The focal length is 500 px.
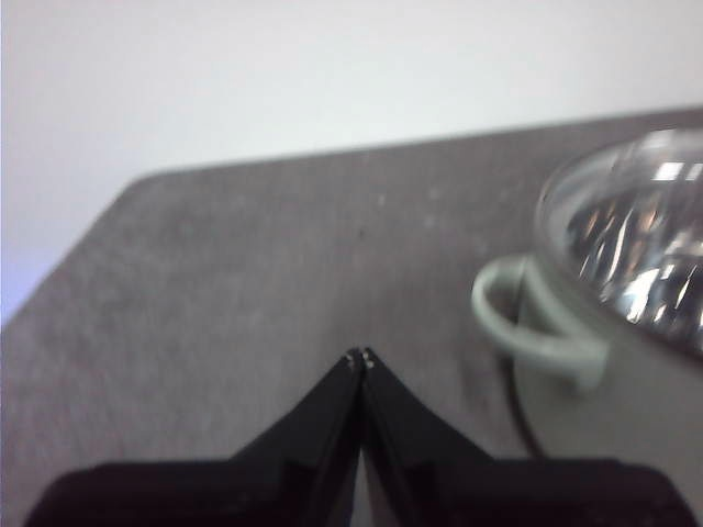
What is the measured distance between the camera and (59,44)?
66.4cm

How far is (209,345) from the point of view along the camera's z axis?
16.18 inches

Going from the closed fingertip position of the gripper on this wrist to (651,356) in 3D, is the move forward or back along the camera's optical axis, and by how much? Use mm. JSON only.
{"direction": "forward", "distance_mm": 55}

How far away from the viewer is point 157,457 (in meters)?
0.32

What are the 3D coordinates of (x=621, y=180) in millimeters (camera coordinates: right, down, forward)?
(157, -51, 302)

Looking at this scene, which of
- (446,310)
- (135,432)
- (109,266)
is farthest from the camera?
(109,266)

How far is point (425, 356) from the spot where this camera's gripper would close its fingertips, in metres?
0.26

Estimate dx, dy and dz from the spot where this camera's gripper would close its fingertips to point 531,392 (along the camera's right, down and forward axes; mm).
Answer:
(92, 40, 148)

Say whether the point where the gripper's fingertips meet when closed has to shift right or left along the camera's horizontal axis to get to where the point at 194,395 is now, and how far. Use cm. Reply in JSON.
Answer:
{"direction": "left", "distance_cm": 12.1}

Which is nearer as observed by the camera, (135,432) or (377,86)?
(135,432)

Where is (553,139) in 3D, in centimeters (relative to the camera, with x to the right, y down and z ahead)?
(27.2, -17.6, 70.6)

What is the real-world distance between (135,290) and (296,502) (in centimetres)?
48.0

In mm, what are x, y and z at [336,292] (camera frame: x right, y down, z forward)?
(-21, 26, 453)

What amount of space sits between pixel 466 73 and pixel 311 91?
22.7 centimetres

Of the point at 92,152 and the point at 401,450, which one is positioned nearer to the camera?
the point at 401,450

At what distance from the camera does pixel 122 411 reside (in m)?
0.36

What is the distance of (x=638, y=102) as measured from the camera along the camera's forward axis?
775 millimetres

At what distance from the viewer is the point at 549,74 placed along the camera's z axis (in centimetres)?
73.9

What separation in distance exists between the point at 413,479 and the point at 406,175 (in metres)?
0.61

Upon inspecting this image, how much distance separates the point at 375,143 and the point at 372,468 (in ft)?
2.33

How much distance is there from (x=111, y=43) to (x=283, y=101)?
0.775 feet

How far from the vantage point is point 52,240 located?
82.4 cm

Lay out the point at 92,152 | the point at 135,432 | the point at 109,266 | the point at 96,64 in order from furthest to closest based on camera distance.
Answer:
the point at 92,152 > the point at 96,64 > the point at 109,266 > the point at 135,432

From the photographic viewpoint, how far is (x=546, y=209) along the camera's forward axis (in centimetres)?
26.7

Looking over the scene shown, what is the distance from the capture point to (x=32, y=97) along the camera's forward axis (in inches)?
27.48

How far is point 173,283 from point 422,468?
47.3 centimetres

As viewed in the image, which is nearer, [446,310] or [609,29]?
[446,310]
